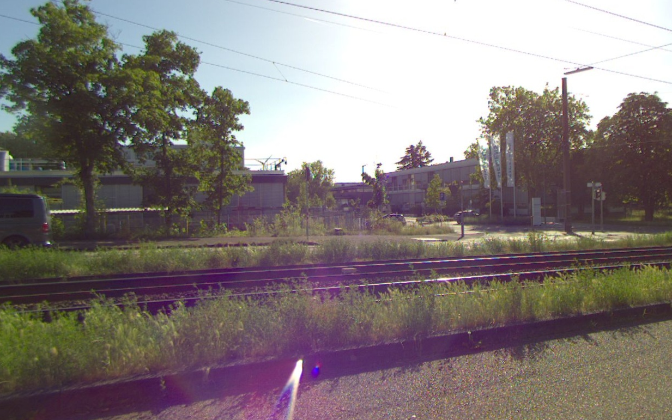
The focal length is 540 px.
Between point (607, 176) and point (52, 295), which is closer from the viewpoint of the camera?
point (52, 295)

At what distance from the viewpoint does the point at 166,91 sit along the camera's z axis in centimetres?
2581

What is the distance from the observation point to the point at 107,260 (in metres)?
11.8

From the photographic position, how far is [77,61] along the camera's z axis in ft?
79.1

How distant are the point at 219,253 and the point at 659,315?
901cm

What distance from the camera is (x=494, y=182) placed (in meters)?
74.0

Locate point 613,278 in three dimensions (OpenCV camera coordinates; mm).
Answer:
(3805, 897, 7102)

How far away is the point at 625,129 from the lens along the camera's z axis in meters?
51.2

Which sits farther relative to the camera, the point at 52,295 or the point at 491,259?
the point at 491,259

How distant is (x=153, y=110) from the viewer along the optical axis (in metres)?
22.8

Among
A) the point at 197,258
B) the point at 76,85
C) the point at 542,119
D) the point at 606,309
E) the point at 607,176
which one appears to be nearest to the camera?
the point at 606,309

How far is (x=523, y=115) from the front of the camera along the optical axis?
67052mm

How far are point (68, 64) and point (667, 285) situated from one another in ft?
71.8

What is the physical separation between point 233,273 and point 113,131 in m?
13.9

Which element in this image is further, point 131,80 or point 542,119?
point 542,119

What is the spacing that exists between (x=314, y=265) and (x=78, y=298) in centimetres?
540

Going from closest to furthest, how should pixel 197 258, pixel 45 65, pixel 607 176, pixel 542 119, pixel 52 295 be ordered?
pixel 52 295 → pixel 197 258 → pixel 45 65 → pixel 607 176 → pixel 542 119

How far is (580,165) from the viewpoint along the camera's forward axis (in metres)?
54.8

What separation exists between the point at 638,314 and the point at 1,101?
82.5 feet

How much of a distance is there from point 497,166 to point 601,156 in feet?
39.1

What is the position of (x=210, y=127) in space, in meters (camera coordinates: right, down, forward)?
(-6.70, -4.31, 29.41)

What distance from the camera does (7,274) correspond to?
10396mm

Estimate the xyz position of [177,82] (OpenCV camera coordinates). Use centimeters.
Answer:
(-839, -655, 2926)
